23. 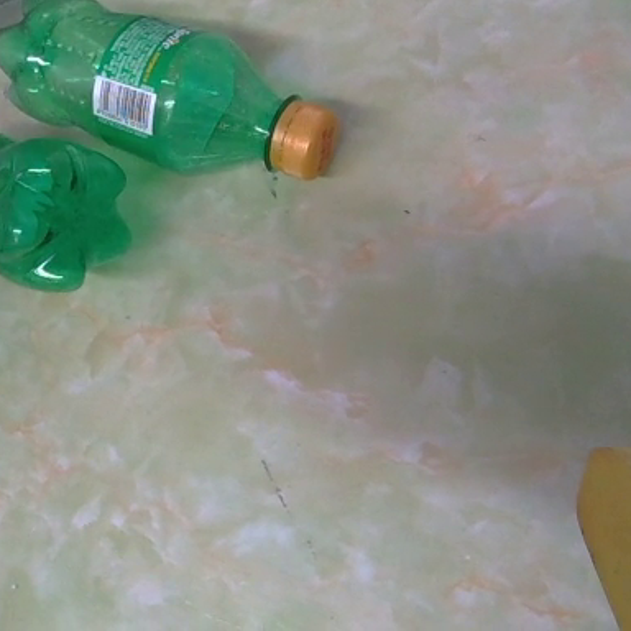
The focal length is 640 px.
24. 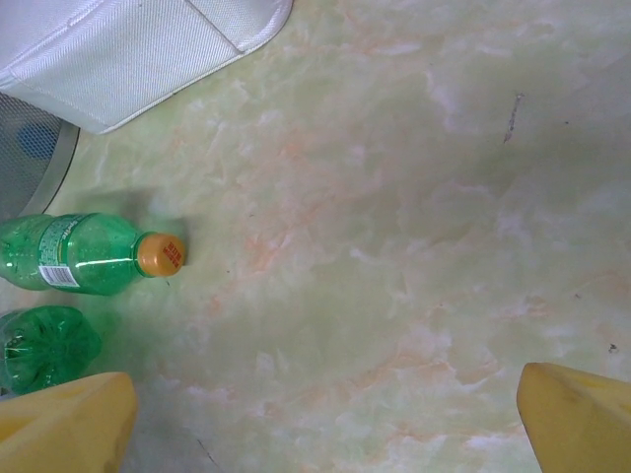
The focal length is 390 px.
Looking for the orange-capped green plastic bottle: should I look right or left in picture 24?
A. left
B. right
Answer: A
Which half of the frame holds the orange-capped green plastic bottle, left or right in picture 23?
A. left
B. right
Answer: A
